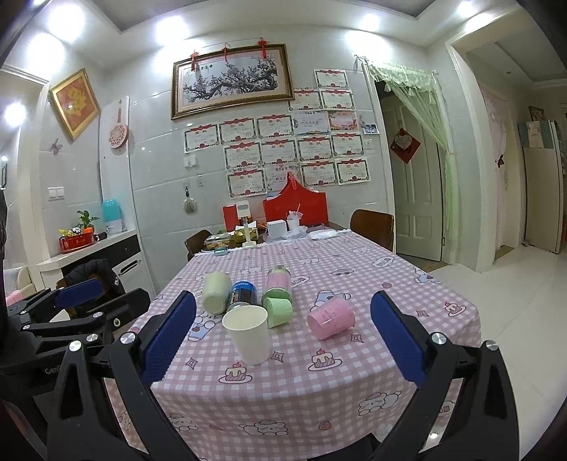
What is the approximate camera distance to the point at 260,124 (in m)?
1.49

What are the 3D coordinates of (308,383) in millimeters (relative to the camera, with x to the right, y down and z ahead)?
(37, 222, 261)

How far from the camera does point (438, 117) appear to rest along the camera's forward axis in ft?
5.13

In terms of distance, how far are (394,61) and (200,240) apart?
7.678 feet

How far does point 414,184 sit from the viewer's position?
2.16m

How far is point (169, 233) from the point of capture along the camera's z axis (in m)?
1.56

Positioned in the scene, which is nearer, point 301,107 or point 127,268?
point 127,268

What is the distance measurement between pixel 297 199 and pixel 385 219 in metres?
0.58

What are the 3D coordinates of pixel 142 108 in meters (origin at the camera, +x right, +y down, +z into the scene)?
(-1.186, -1.032, 1.348)

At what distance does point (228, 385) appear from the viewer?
0.27m

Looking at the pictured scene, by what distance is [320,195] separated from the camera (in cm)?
141.3

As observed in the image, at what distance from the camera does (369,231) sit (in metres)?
1.12

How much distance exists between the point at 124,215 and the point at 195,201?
66.5 cm

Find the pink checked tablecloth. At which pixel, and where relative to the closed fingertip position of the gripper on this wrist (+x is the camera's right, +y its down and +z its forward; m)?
(319, 390), offset (0.051, 0.191, 0.119)

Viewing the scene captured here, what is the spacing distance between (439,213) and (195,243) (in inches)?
93.14

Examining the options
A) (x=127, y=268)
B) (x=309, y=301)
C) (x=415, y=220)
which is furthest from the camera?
(x=415, y=220)

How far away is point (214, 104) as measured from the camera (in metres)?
1.41

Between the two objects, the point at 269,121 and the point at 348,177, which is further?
the point at 348,177
